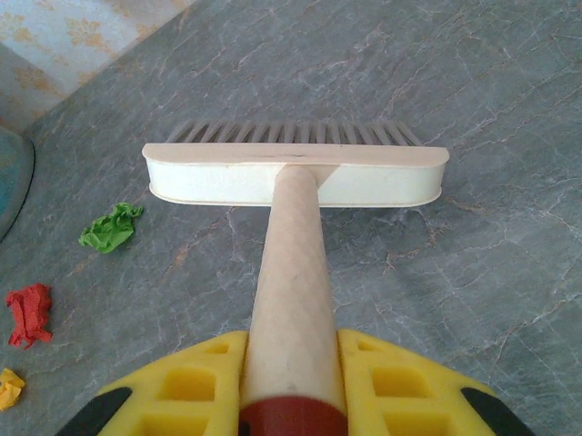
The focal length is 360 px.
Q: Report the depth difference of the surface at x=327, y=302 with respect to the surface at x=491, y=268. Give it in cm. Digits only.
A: -10.3
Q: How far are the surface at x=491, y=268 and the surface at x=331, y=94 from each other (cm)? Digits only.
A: 18.2
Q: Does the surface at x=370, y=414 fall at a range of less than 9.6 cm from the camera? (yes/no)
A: yes
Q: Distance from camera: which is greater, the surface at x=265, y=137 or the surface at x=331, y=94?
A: surface at x=331, y=94
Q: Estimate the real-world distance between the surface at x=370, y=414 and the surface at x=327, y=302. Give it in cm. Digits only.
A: 3.8
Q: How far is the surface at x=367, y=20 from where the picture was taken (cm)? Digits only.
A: 30.1
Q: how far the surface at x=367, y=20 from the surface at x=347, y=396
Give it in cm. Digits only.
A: 31.1
